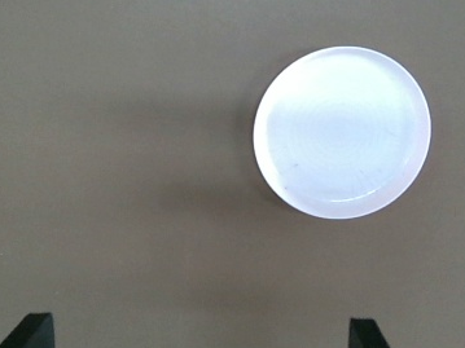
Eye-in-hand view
### teleop here, will the white plate fit between the pads at 0.24 m open?
yes

### From this vantage point, how far off is the white plate (m)?
0.533 m

